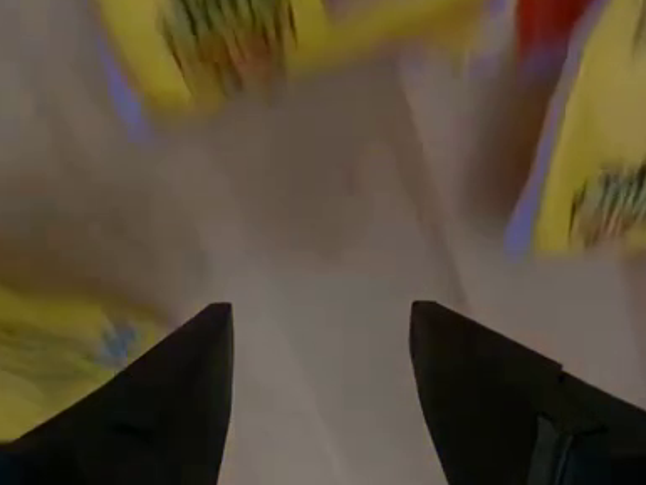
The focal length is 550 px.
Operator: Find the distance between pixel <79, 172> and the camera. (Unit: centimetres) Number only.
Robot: 10.3
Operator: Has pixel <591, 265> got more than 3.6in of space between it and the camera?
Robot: Yes
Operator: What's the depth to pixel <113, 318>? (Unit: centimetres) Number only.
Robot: 11.1
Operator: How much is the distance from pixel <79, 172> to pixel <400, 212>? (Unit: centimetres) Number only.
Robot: 7.2
